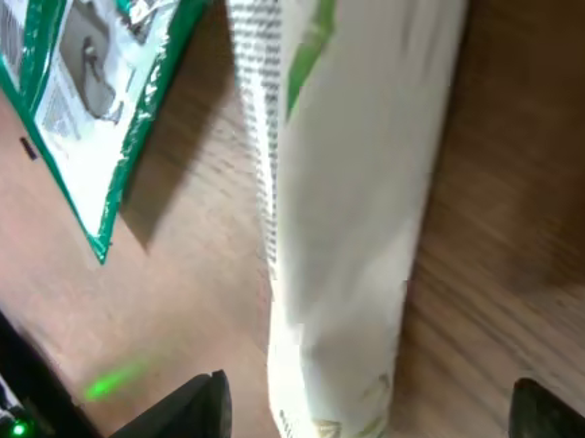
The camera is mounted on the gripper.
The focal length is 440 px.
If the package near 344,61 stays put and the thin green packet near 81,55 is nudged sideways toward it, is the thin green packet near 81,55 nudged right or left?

right

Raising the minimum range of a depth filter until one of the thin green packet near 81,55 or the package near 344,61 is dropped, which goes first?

the package

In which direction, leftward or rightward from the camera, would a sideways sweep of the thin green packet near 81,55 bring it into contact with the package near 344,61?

rightward

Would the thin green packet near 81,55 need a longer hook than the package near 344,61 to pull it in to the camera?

yes

